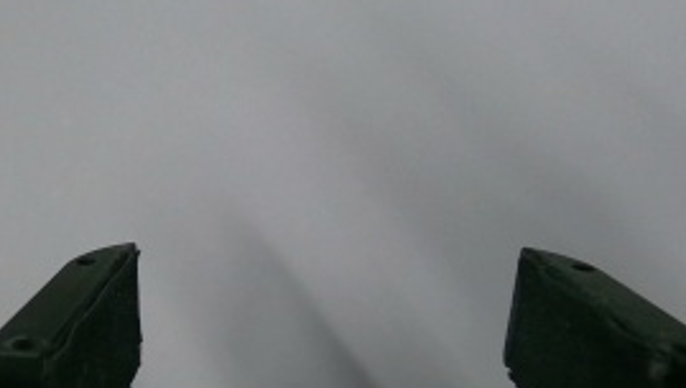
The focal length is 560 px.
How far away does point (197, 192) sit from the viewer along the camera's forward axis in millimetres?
152

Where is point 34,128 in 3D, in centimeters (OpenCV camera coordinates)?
(-9.6, -2.1, 16.4)

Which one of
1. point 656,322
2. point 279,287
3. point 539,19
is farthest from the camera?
point 539,19

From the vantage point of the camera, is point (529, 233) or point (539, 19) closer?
point (529, 233)

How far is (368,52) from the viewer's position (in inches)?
6.47

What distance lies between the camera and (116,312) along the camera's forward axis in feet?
0.248

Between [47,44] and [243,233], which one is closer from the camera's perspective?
[243,233]

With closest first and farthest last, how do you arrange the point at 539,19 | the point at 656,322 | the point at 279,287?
the point at 656,322
the point at 279,287
the point at 539,19

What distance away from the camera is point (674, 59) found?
156 mm

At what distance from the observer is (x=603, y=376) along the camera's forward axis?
0.074 m

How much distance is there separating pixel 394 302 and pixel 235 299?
0.132 ft

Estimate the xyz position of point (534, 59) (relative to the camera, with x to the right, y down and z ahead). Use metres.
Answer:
(0.050, -0.035, 0.159)

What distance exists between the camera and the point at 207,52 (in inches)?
6.65

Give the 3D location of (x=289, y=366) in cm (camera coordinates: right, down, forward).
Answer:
(-1.3, 4.3, 13.4)

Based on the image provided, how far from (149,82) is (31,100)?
40mm

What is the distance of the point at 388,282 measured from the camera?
14.0 centimetres

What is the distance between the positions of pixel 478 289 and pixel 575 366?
0.059 m

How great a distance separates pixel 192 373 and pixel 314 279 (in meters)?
0.039

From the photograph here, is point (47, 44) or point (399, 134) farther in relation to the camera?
point (47, 44)

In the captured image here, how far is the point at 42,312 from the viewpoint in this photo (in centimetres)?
6.5

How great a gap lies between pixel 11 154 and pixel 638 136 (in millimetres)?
176

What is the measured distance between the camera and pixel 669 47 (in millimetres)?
158

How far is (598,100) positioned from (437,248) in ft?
0.187
